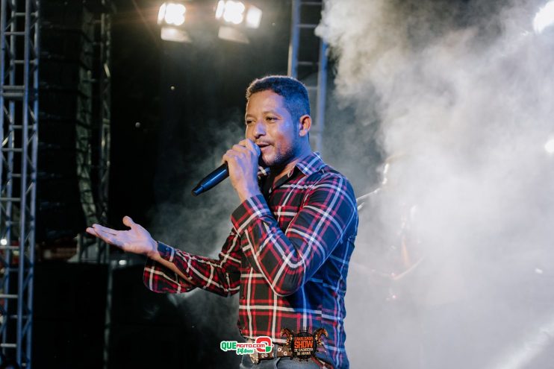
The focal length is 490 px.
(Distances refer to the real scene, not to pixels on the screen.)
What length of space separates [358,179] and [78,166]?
2884mm

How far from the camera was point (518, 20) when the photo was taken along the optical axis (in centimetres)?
437

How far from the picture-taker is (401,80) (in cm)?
474

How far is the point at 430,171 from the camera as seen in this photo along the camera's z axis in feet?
15.8

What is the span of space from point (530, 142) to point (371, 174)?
4.90 feet

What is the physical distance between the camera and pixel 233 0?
4684 mm

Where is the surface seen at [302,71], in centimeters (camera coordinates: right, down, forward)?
(22, -99, 423)

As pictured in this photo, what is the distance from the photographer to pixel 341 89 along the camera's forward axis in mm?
4773

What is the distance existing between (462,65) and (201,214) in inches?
115

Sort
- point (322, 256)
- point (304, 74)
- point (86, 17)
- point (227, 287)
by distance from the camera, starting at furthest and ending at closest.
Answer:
point (86, 17)
point (304, 74)
point (227, 287)
point (322, 256)

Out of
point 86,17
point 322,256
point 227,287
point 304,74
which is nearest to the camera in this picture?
point 322,256

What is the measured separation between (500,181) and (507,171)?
0.11m

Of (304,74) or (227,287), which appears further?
(304,74)

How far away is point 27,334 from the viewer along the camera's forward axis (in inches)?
166

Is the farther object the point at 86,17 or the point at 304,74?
the point at 86,17

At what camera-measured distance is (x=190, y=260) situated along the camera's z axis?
1.78 m

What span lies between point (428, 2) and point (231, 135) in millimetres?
2290

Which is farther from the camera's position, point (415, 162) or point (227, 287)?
point (415, 162)

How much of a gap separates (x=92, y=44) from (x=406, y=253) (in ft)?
12.9

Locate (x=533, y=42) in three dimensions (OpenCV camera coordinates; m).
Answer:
(2.29, -1.27, 4.34)

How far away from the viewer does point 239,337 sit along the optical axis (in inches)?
181

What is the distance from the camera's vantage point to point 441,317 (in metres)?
4.62

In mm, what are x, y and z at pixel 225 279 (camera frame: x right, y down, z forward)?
(-191, 353, 1812)
